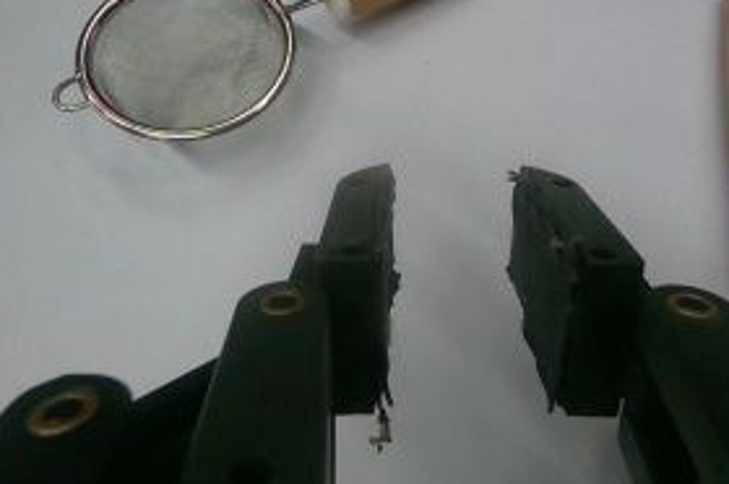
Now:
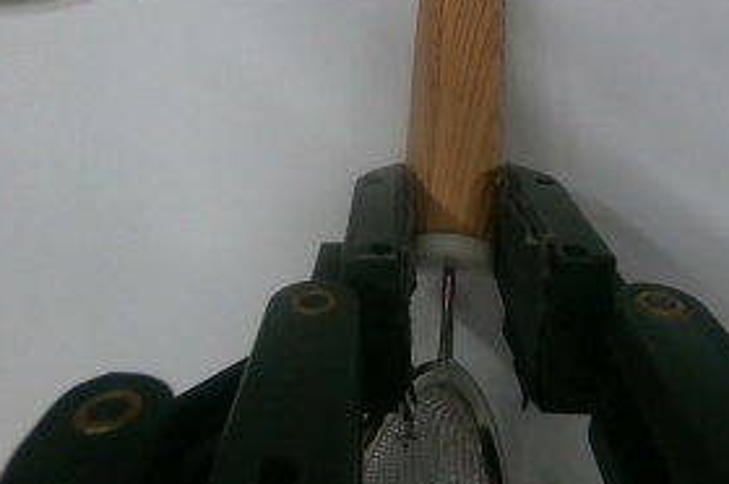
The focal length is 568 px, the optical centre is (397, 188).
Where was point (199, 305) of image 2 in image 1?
[191, 98]
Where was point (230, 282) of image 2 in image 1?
[211, 86]
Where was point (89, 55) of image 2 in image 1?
out of view
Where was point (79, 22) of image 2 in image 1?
out of view
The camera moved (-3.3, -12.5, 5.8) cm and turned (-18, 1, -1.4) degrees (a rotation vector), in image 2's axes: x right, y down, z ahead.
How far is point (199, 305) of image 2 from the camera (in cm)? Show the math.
Same point in image 1: (191, 98)
Lens distortion: small
With the camera's turn undone = (191, 98) rotated by (18, -1, 1.4) degrees = (161, -109)
Parallax in y = -109 - 305 = -414 px
Pixels from centre = -109 - 188 = -297 px
Depth = (focal length · move down - pixels from centre · move ahead) / parallax = (568 · (-12.5) - (-297) · 5.8) / (-414) = (-7100 - (-1722.6)) / (-414) = -5377.4 / (-414) = 13.0 cm
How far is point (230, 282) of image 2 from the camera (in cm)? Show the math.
Same point in image 1: (211, 86)
Lens distortion: small
With the camera's turn undone = (211, 86) rotated by (18, -1, 1.4) degrees = (182, -123)
Parallax in y = -123 - 282 = -405 px
Pixels from centre = -123 - 188 = -311 px
Depth = (focal length · move down - pixels from centre · move ahead) / parallax = (568 · (-12.5) - (-311) · 5.8) / (-405) = (-7100 - (-1803.8)) / (-405) = -5296.2 / (-405) = 13.1 cm
